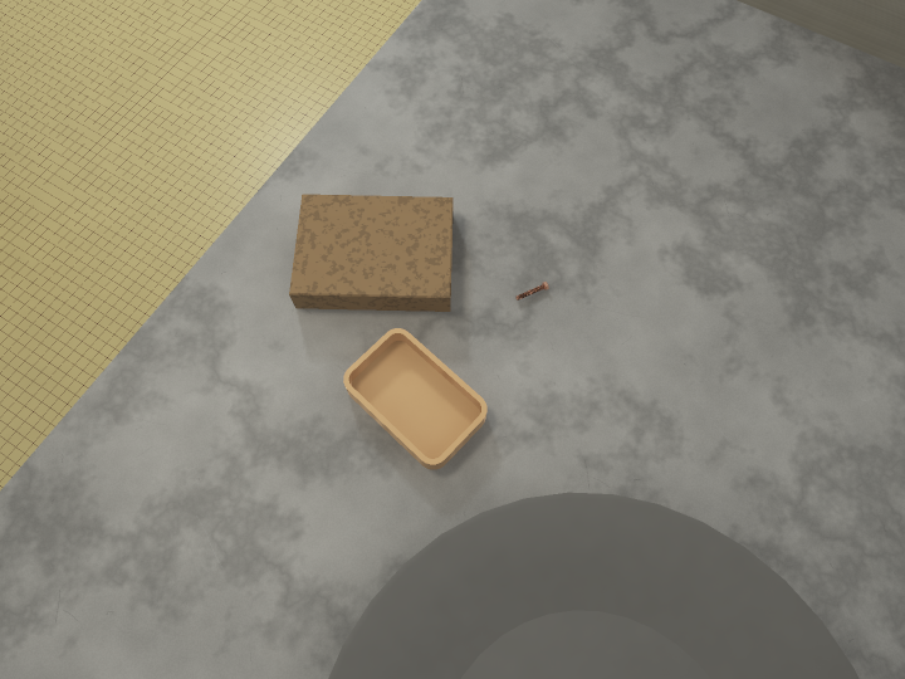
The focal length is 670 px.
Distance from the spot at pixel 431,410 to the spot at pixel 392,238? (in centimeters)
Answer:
10.4
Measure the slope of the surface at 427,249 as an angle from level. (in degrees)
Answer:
0
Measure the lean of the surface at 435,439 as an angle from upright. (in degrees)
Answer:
90
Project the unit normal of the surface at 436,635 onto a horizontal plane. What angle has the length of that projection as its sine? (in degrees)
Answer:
22
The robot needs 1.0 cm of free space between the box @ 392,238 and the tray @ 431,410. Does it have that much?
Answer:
yes
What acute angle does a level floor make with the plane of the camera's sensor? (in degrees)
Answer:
23
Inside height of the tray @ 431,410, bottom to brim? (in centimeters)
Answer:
1.1
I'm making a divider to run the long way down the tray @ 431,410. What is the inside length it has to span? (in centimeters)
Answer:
6.7
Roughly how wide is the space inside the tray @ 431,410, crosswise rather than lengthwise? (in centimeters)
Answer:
4.1
